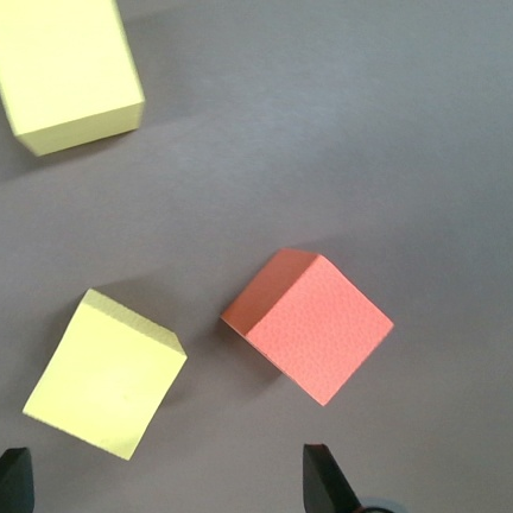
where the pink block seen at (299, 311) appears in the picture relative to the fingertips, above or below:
above
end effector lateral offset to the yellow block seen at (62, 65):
5 cm left
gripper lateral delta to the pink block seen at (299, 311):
6 cm right
